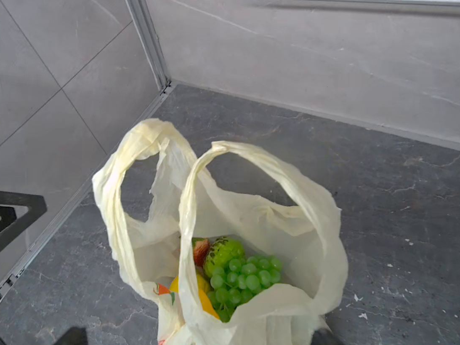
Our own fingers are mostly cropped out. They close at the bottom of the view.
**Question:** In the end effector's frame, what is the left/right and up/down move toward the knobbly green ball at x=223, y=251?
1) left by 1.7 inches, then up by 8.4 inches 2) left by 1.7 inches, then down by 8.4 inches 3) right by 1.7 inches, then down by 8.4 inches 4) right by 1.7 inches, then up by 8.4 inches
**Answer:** 3)

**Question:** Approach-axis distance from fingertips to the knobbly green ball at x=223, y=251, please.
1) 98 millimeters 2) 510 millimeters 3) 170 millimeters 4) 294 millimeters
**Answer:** 4)

